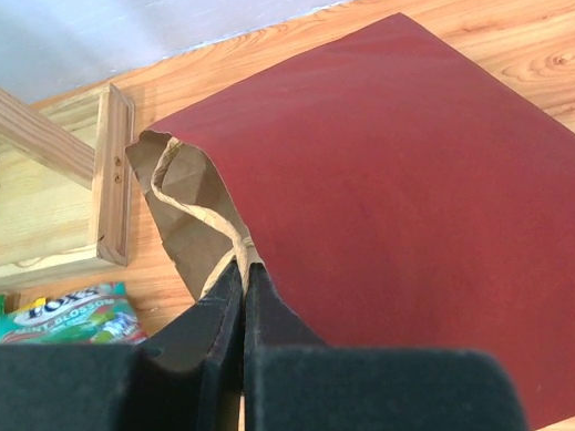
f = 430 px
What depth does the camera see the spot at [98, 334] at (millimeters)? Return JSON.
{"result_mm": 420}
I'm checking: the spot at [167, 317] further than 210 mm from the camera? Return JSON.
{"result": true}
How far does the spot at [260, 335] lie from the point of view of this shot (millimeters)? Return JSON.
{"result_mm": 83}
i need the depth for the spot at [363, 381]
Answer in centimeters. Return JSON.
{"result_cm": 3.2}
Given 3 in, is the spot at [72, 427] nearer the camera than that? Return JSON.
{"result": true}
